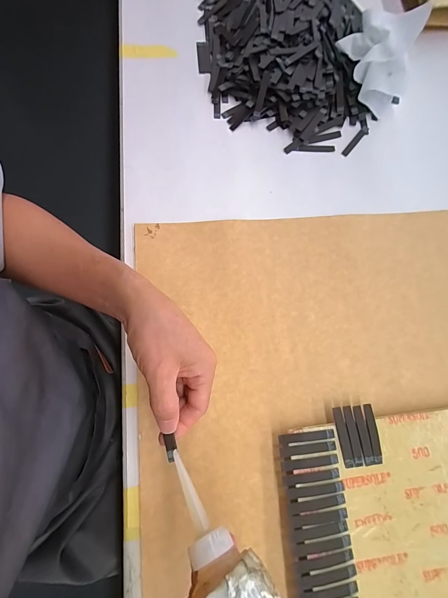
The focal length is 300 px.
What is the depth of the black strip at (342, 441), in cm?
31.5
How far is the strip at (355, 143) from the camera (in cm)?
42.2
